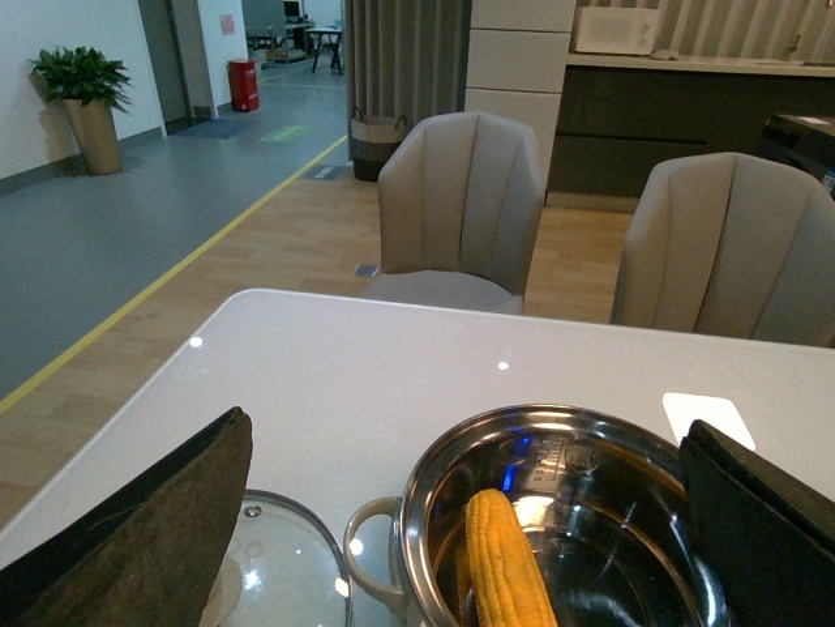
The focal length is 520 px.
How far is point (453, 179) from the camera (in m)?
1.526
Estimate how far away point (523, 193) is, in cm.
140.0
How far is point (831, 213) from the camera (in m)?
1.029
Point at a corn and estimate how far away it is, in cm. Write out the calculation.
Position in the image: (506, 566)
Edges: (469, 568), (534, 555)
Size in the image = sqrt((534 - 469)^2 + (568 - 555)^2) = 66 px
Physical size ≈ 4.3 cm
Distance = focal length * physical size / size in the image = 520 * 4.3 / 66 = 33.9 cm
